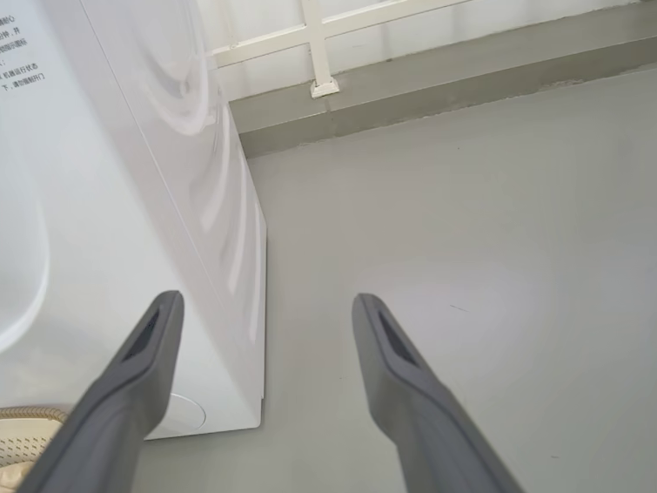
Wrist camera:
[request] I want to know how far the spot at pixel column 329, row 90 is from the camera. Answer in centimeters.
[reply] 98.3 centimeters
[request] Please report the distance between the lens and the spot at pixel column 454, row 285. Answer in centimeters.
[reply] 62.2 centimeters
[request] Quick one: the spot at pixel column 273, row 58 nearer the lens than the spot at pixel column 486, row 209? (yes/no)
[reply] No
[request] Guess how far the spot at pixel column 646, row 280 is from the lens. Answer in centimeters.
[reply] 57.1 centimeters
